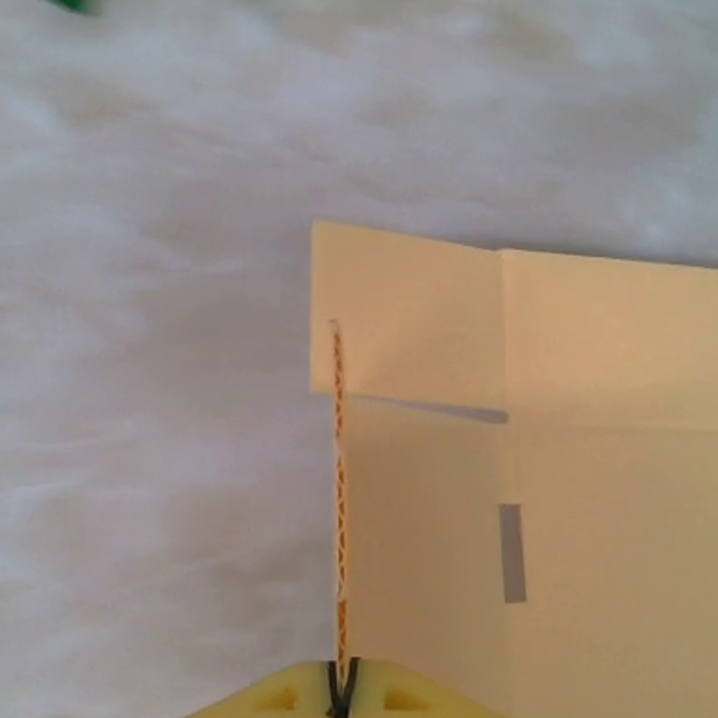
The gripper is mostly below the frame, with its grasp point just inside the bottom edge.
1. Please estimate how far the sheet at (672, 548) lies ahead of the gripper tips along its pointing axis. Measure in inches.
3.5 inches
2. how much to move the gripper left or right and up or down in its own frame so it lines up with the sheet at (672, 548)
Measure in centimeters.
Right by 8.8 centimeters, then down by 4.0 centimeters
